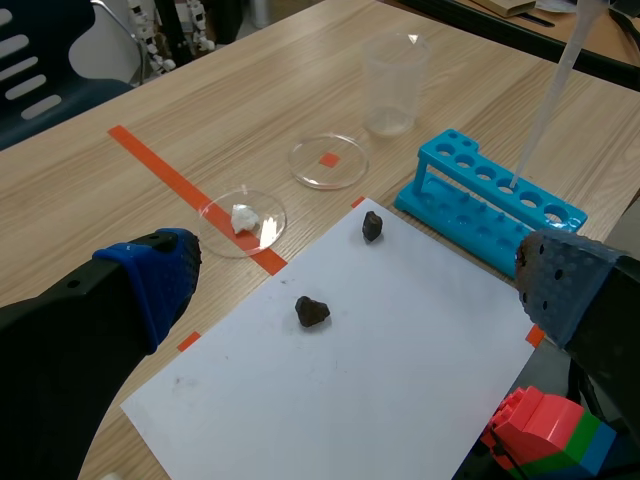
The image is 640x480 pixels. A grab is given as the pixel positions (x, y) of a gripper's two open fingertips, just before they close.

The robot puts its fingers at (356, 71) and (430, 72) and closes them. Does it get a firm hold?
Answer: Yes

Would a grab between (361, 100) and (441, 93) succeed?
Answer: No

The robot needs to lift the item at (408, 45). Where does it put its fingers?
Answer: [[354, 69], [431, 75]]

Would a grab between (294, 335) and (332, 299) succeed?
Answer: Yes

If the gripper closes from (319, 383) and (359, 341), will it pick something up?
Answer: No

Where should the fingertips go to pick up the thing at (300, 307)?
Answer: [[307, 337], [317, 295]]

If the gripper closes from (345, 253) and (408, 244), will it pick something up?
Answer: No

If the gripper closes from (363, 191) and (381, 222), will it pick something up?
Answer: No

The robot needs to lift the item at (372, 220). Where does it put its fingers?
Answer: [[352, 232], [391, 228]]

